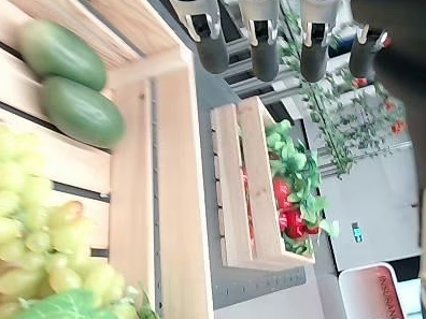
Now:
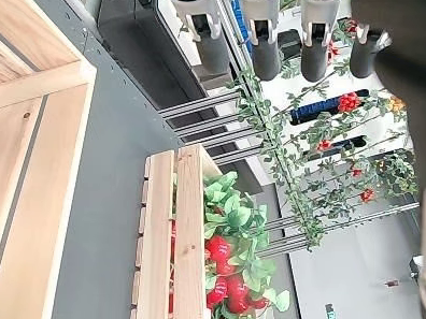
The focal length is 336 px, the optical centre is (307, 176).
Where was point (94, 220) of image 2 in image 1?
hidden
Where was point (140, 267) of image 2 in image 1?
[222, 206]
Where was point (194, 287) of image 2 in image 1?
[269, 222]
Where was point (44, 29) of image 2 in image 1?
[153, 22]
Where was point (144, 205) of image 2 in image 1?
[216, 154]
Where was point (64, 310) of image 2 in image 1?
hidden
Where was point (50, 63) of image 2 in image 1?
[154, 50]
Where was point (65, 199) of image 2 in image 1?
[198, 171]
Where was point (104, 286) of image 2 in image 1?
hidden
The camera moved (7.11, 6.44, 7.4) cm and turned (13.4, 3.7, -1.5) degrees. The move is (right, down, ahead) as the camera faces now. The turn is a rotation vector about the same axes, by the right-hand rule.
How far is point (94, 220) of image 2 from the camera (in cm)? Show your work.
Match in image 1: hidden, so can't triangulate
Depth by eye ≈ 58.6 cm
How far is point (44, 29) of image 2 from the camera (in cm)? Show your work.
Match in image 1: (153, 22)
Lens distortion: small
Corrected for the turn = (153, 22) rotated by (-13.4, -3.7, 1.5) degrees = (142, 102)
Shift in x = 142 - 44 = 98 px
Pixels from centre = 142 - 307 = -165 px
Depth = (focal length · move right - pixels from centre · move ahead) / shift = (336 · 7.11 - (-165) · 7.4) / 98 = (2388.96 - (-1221)) / 98 = 3609.96 / 98 = 36.8 cm
